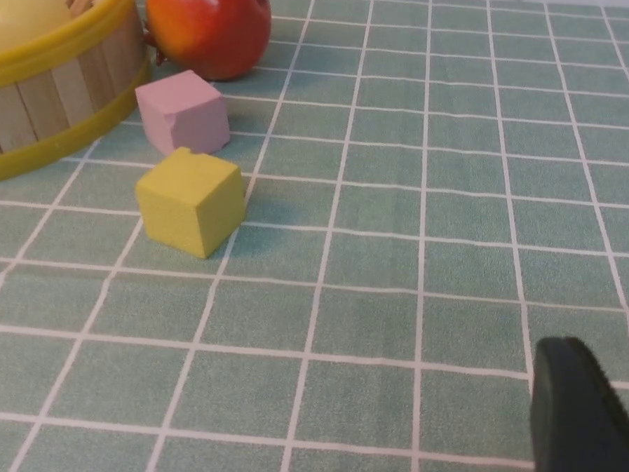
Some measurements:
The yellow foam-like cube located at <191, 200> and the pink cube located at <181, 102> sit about 84 mm from each other.
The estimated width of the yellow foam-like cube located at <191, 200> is 53 mm.
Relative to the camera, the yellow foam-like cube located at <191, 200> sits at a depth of 289 mm.
